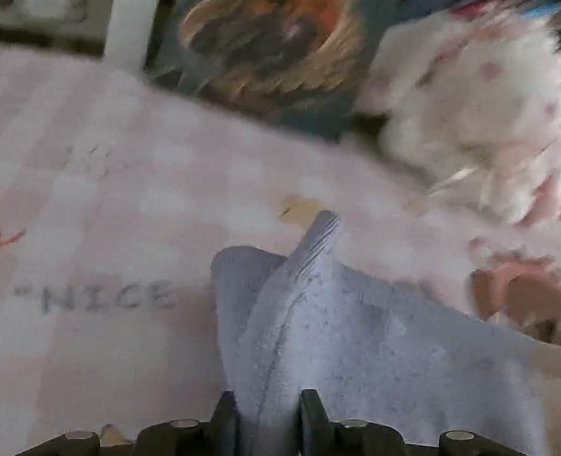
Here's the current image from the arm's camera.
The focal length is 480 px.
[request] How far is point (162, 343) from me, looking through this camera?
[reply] ~0.209 metres.
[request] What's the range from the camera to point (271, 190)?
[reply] ~0.328 metres.
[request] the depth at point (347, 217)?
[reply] ~0.337 metres.
